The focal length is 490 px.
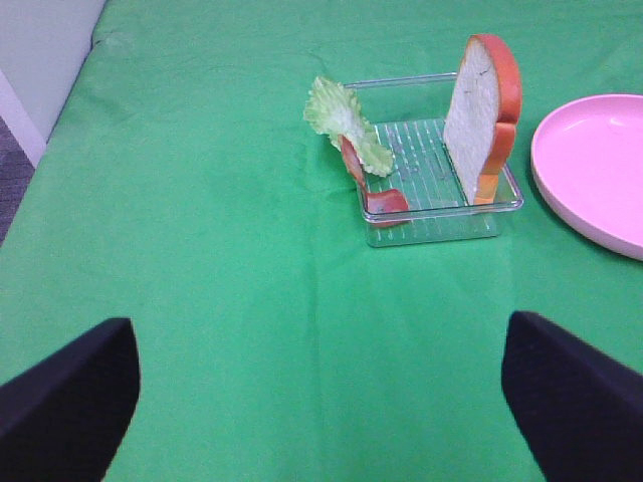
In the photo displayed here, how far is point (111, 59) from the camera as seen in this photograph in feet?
2.170

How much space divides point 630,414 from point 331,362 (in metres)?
0.313

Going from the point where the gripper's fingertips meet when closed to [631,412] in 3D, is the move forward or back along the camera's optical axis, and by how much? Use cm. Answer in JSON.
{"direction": "back", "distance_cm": 4.4}

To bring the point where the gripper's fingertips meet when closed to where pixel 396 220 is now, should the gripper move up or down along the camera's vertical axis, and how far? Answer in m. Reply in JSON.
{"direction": "up", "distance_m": 0.031}

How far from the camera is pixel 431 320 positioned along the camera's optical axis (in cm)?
39.6

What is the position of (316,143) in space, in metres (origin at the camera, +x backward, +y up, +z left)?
(-0.539, 0.083, 0.003)

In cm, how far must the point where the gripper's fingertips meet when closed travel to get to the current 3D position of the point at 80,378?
5.2

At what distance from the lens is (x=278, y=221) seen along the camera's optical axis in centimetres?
46.9

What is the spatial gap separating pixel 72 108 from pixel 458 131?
445 millimetres

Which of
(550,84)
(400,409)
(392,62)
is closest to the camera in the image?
(400,409)

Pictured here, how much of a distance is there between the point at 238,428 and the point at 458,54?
1.699 feet

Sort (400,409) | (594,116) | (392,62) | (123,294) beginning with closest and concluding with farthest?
(400,409), (123,294), (594,116), (392,62)

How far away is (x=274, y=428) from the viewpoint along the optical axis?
1.141 feet

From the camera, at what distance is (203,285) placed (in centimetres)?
42.6

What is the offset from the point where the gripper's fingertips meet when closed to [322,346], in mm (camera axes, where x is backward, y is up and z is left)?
(-264, -68, -2)

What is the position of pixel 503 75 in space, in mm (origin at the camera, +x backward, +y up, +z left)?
(-383, 110, -141)

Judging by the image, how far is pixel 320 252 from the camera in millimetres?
444

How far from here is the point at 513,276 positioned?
16.53 inches

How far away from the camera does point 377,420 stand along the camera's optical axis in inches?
13.72

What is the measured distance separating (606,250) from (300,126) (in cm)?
32.6

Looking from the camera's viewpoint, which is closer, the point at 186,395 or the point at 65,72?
the point at 186,395

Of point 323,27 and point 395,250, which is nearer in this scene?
point 395,250

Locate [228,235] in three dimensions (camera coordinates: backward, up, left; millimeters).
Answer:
(-461, -15, 85)

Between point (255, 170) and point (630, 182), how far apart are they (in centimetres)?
36.6

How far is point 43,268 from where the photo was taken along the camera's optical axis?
0.444 metres

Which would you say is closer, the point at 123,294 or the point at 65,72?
the point at 123,294

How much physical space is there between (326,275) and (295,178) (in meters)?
0.123
